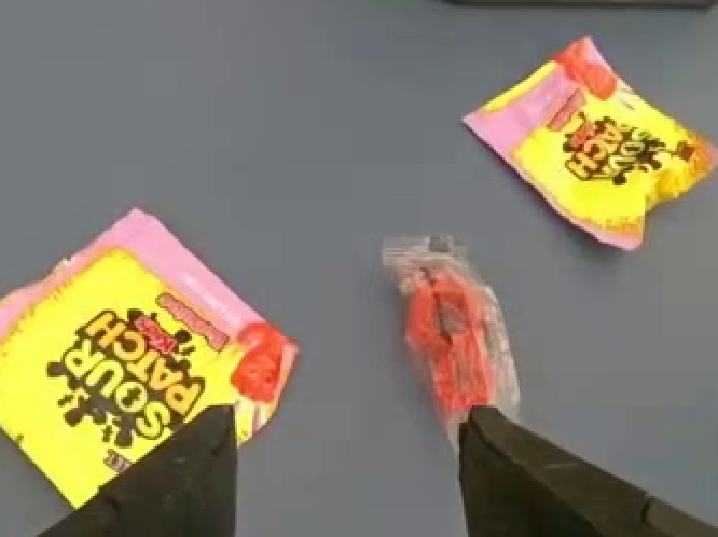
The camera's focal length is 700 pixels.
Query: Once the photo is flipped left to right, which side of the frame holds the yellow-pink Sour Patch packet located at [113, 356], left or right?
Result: Right.
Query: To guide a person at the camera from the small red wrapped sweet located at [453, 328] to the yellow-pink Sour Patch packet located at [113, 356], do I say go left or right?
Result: Left.
